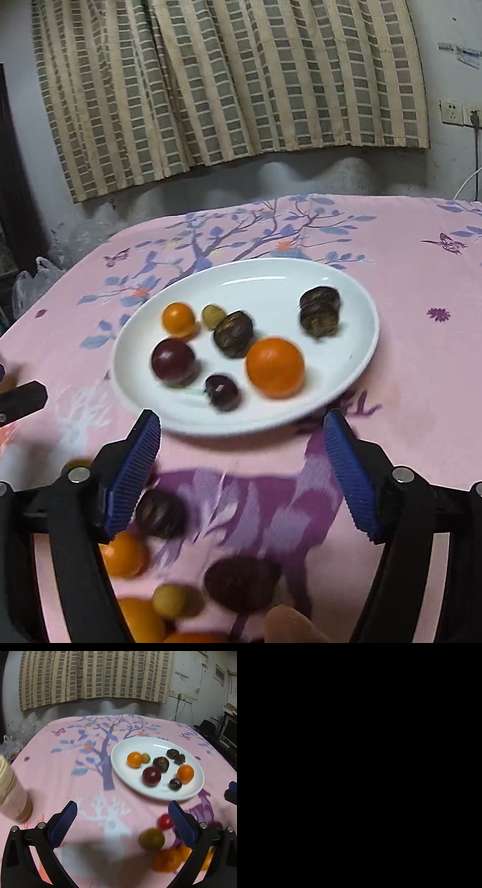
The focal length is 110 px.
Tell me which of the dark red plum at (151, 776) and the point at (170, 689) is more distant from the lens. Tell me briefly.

The point at (170, 689), I'd say.

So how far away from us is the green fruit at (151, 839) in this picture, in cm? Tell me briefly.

Estimated at 13.1 centimetres.

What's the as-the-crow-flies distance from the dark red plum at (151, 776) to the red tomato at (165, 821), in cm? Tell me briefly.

9.3 centimetres

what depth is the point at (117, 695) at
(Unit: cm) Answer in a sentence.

It's about 80.0 centimetres away.

